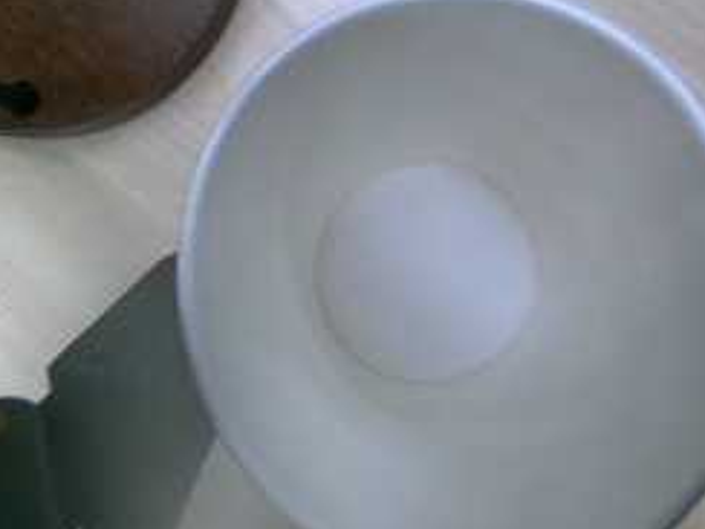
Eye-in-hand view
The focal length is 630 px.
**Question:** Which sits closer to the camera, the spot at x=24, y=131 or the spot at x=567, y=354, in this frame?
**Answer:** The spot at x=567, y=354

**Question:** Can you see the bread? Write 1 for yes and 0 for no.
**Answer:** 0

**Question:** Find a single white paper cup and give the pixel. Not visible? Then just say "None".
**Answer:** x=469, y=267

